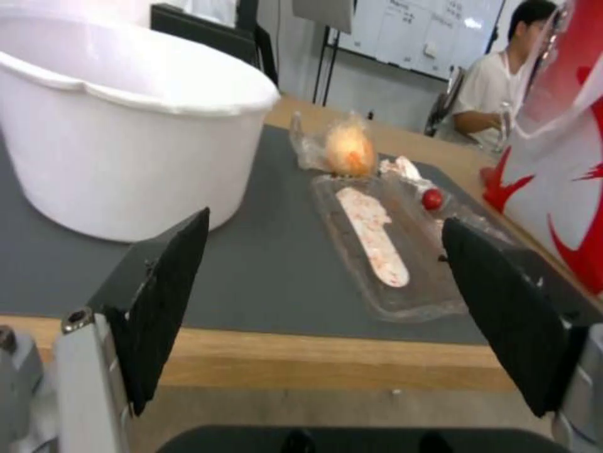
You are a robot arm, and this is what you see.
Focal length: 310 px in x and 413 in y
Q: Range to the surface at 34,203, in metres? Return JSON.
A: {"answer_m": 0.227}
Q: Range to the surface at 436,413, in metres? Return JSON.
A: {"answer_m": 1.216}
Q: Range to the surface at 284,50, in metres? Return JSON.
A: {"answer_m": 2.686}
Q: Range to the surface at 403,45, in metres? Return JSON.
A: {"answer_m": 2.742}
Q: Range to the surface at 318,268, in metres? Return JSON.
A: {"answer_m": 0.280}
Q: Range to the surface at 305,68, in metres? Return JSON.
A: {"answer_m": 2.772}
